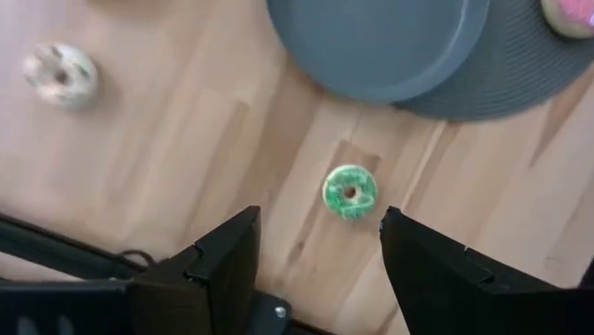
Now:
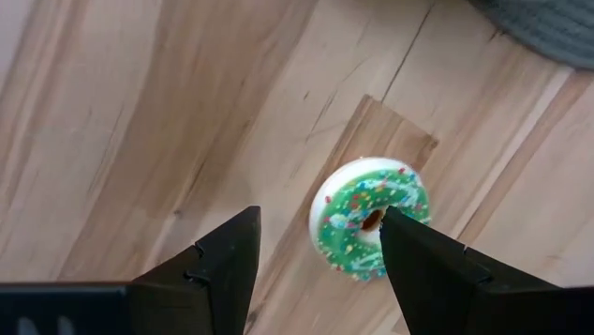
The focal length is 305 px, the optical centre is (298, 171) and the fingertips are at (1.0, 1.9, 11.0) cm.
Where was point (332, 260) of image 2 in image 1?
[334, 209]
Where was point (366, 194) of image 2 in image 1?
[343, 178]
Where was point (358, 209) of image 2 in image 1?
[339, 184]
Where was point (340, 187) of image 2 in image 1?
[333, 176]
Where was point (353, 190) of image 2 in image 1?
[337, 176]
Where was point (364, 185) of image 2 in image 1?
[342, 174]
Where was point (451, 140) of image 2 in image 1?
[388, 157]
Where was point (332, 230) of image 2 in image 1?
[332, 194]
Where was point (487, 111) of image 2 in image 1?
[404, 143]
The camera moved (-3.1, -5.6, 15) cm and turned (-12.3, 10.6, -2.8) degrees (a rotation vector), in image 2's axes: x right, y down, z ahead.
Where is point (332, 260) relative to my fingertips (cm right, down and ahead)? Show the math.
Same point in image 1: (334, 209)
Lens distortion: small
Without the rotation = (334, 209) rotated by (12.3, -10.6, 2.8) degrees = (277, 143)
Parallax in y = 143 − 260 = -117 px
Pixels from centre = 143 − 171 = -28 px
Depth = (focal length × move down − pixels from centre × move ahead) ÷ parallax = (305 × (-5.6) − (-28) × 15) ÷ (-117) = (-1708 − (-420)) ÷ (-117) = -1288 ÷ (-117) = 11.0 cm
Right of the camera = (x − centre x) × depth ÷ focal length = (332 − 298) × 11.0 ÷ 305 = 1.2 cm
Down from the camera = (y − centre y) × depth ÷ focal length = (260 − 171) × 11.0 ÷ 305 = 3.2 cm
From the fingertips = (right, down, depth) − fingertips = (1.2, 3.2, 11.0) − (1.0, 1.9, 11.0) = (0.2, 1.3, 0.0) cm
Would closing now pinch that exact spot? maybe
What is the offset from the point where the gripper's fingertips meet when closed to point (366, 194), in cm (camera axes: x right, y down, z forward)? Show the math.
Same point in image 1: (343, 178)
Lens distortion: small
Without the rotation = (343, 178) rotated by (12.3, -10.6, 2.8) degrees = (288, 113)
Parallax in y = 113 − 194 = -81 px
Pixels from centre = 113 − 171 = -58 px
Depth = (focal length × move down − pixels from centre × move ahead) ÷ parallax = (305 × (-5.6) − (-58) × 15) ÷ (-81) = (-1708 − (-870)) ÷ (-81) = -838 ÷ (-81) = 10.3 cm
Right of the camera = (x − centre x) × depth ÷ focal length = (366 − 298) × 10.3 ÷ 305 = 2.3 cm
Down from the camera = (y − centre y) × depth ÷ focal length = (194 − 171) × 10.3 ÷ 305 = 0.8 cm
From the fingertips = (right, down, depth) − fingertips = (2.3, 0.8, 10.3) − (1.0, 1.9, 11.0) = (1.3, -1.1, -0.7) cm
Would closing now pinch that exact spot? maybe
